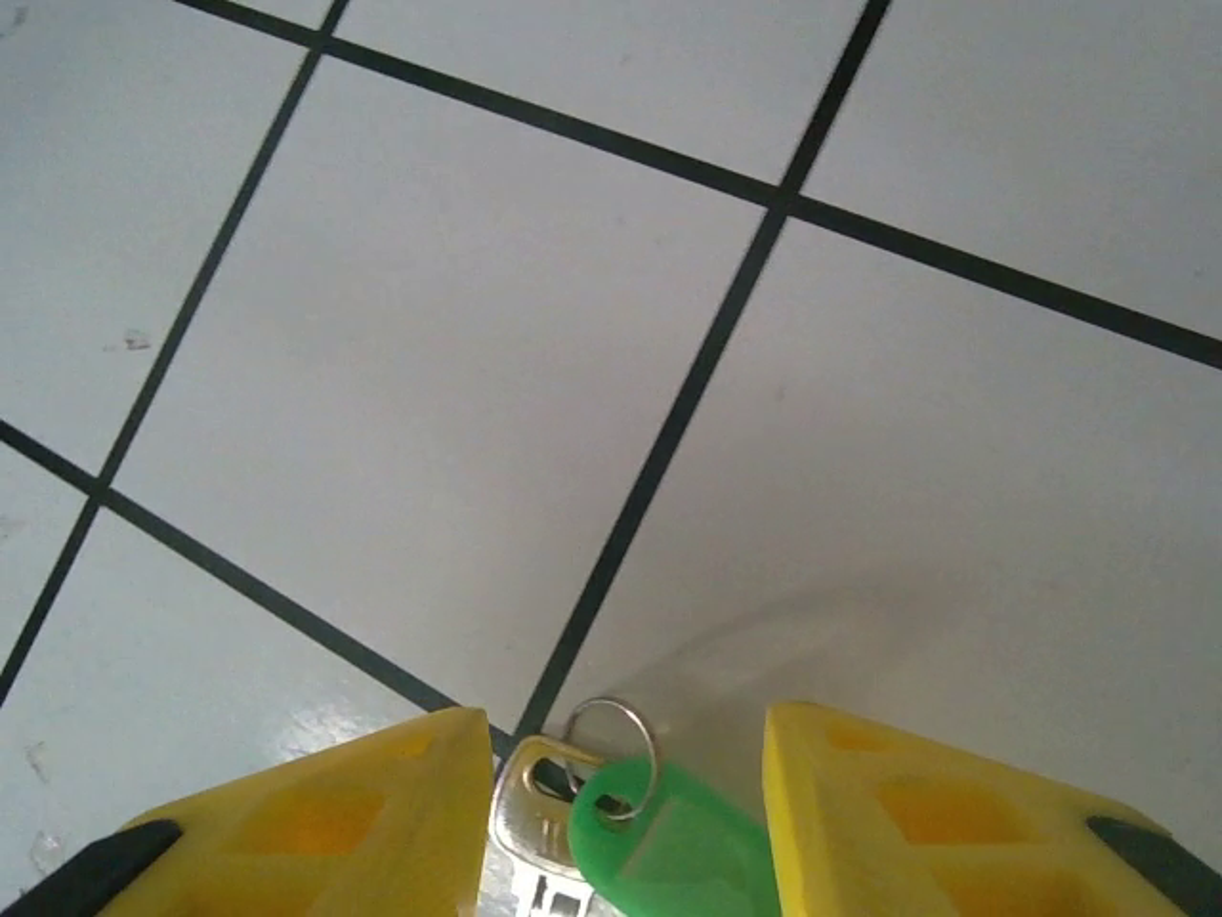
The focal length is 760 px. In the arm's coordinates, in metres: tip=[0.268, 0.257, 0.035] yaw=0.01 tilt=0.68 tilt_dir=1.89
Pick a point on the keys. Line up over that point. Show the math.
Keys: at (535, 818)
Going straight down, the gripper lands at: (664, 715)
Gap right in the picture ≈ -0.021 m
Gap up in the picture ≈ -0.016 m
Picture right, in the arm's axes = (cos(yaw), sin(yaw)) = (cos(0.01), sin(0.01)) = (1.000, 0.010)
Picture up, in the arm's axes = (-sin(yaw), cos(yaw)) = (-0.010, 1.000)
Move = gap right × picture right + gap up × picture up = -0.021 × (1.000, 0.010) + (-0.016) × (-0.010, 1.000) = (-0.021, -0.016) m
Goal = tip + move = (0.268, 0.257) + (-0.021, -0.016) = (0.247, 0.241) m
Length of the move = √((-0.021)² + (-0.016)²) = 0.026 m
Lined up before moving (within 0.02 m)? 0.026 ≥ 0.02, so no
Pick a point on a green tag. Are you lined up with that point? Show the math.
Green tag: at (669, 851)
Going straight down, the gripper lands at: (664, 715)
Gap right in the picture ≈ 0.001 m
Gap up in the picture ≈ -0.019 m
Picture right, in the arm's axes = (cos(yaw), sin(yaw)) = (cos(0.01), sin(0.01)) = (1.000, 0.010)
Picture up, in the arm's axes = (-sin(yaw), cos(yaw)) = (-0.010, 1.000)
Move = gap right × picture right + gap up × picture up = 0.001 × (1.000, 0.010) + (-0.019) × (-0.010, 1.000) = (0.001, -0.019) m
Goal = tip + move = (0.268, 0.257) + (0.001, -0.019) = (0.269, 0.238) m
Length of the move = √(0.001² + (-0.019)²) = 0.019 m
Lined up (within 0.02 m)? 0.019 < 0.02, so yes
